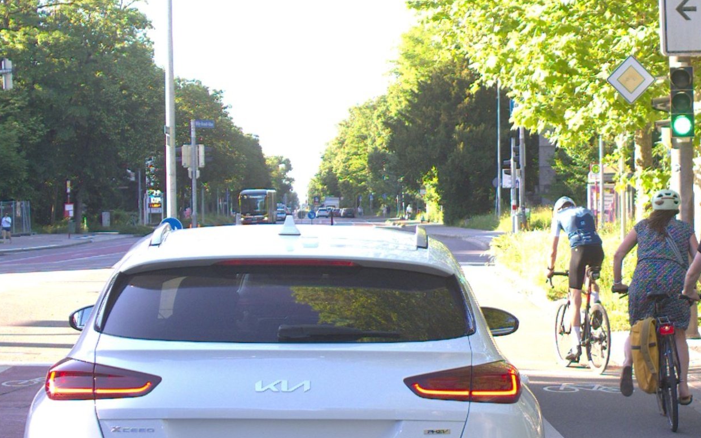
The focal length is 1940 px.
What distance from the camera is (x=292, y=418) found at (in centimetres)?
604

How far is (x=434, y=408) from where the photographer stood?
6.13 meters

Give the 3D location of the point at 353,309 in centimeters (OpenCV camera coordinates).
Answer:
(1, 29, 627)

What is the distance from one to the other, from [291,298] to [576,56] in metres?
17.8

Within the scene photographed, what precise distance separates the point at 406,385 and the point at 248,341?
0.52 meters

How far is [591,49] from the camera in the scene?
2329cm

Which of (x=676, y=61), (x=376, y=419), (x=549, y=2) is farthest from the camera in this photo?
(x=549, y=2)

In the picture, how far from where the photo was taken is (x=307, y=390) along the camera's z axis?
19.9ft

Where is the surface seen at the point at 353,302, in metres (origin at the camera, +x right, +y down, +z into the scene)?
(0.01, 0.27, 6.28)

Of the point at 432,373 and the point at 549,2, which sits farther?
the point at 549,2

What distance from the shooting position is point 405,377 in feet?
20.2

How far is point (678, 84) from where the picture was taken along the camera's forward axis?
900 inches

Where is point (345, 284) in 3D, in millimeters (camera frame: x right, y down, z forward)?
(-15, 218, 6448)

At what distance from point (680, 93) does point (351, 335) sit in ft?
70.3

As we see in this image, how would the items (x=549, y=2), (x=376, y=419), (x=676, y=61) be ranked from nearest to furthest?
(x=376, y=419), (x=676, y=61), (x=549, y=2)

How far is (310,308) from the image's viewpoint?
6206 millimetres

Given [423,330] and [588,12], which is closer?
[423,330]

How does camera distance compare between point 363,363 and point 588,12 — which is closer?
point 363,363

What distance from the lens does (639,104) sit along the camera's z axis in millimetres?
23036

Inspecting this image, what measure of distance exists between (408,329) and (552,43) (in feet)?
58.3

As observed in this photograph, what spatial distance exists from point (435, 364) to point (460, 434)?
24 cm

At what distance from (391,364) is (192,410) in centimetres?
64

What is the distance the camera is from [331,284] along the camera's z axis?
6439 mm
